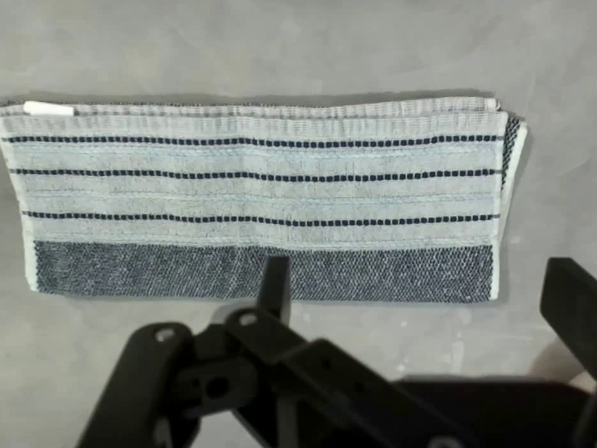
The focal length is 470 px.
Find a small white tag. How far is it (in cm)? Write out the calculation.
Location: (48, 109)
Edge pixels: (23, 108), (74, 109)
Size in pixels = √((74 − 23)² + (109 − 108)²) = 51 px
Real size ≈ 4.2 cm
Distance = focal length × real size ÷ size in pixels = 470 × 4.2 ÷ 51 = 38.7 cm
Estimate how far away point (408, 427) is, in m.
0.07
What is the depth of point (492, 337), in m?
0.46
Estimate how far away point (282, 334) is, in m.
0.11
